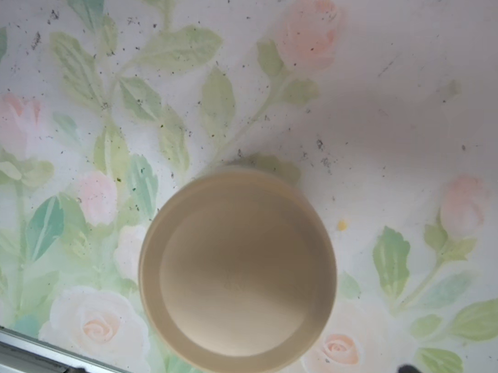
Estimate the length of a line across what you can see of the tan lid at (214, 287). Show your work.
True span ~ 8.3 cm
Opposite edges: (152, 322), (323, 226)
Span in pixels = sqrt((323 - 152)**2 + (322 - 226)**2) = 196 px
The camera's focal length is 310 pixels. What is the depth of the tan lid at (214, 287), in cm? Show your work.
Depth = focal length * true span / span in pixels = 310 * 8.3 / 196 = 13.1 cm
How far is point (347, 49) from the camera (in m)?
0.210
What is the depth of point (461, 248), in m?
0.229
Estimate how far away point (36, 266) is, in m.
0.244
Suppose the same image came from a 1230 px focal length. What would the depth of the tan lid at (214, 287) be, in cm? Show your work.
Depth = focal length * true span / span in pixels = 1230 * 8.3 / 196 = 52.1 cm
